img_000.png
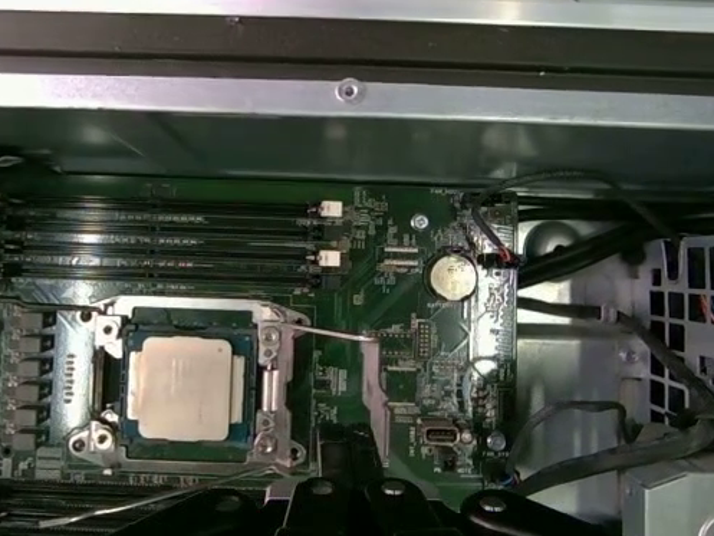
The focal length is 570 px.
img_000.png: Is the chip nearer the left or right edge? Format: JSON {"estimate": "left"}
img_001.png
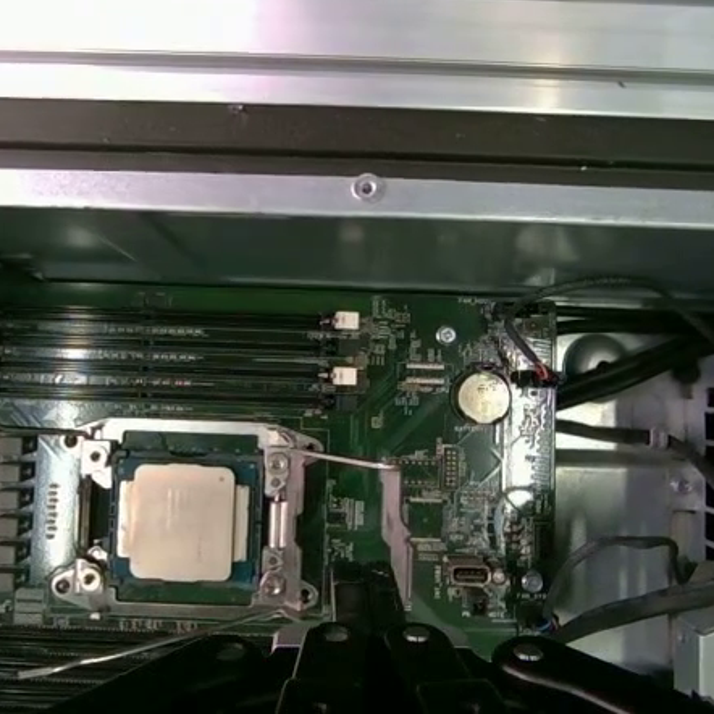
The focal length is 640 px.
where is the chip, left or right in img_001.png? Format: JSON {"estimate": "left"}
